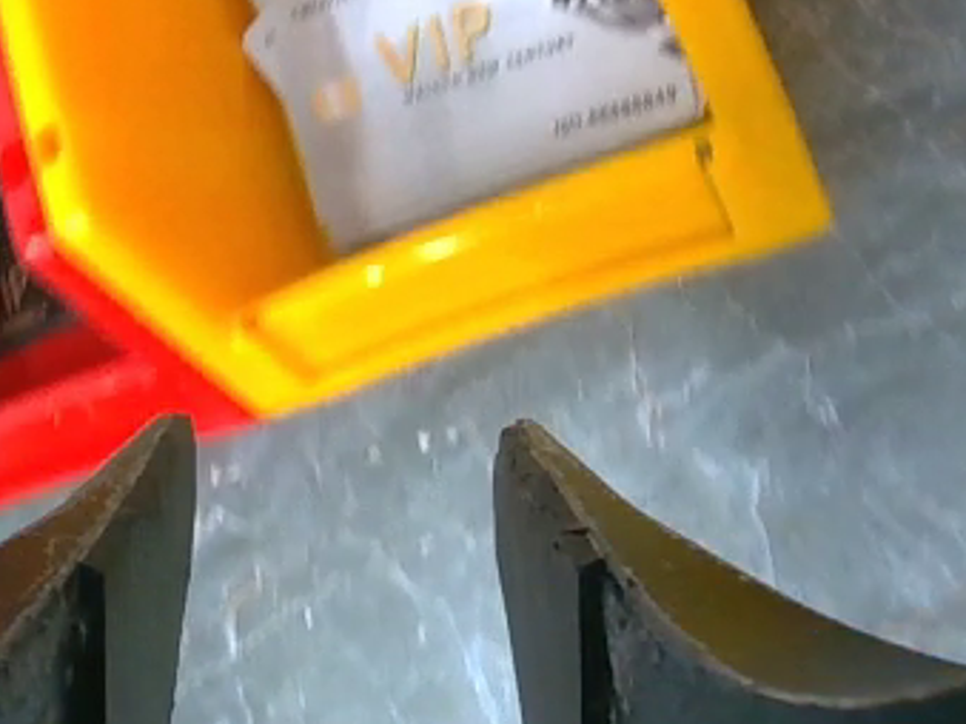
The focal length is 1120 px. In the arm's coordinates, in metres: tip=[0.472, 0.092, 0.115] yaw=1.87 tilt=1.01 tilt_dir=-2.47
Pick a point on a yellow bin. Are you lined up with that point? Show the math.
Yellow bin: pixel (485, 260)
Spot straight below the gripper: (586, 405)
Gap right in the picture ≈ -0.004 m
Gap up in the picture ≈ 0.028 m
Picture right, in the arm's axes = (cos(yaw), sin(yaw)) = (cos(1.87), sin(1.87)) = (-0.295, 0.956)
Picture up, in the arm's axes = (-sin(yaw), cos(yaw)) = (-0.956, -0.295)
Move = gap right * picture right + gap up * picture up = -0.004 * (-0.295, 0.956) + 0.028 * (-0.956, -0.295) = (-0.026, -0.012) m
Goal = tip + move = (0.472, 0.092) + (-0.026, -0.012) = (0.446, 0.080) m
Distance to move = sqrt((-0.026)^2 + (-0.012)^2) = 0.029 m
Lined up (within 0.02 m)? 0.029 >= 0.02, so no
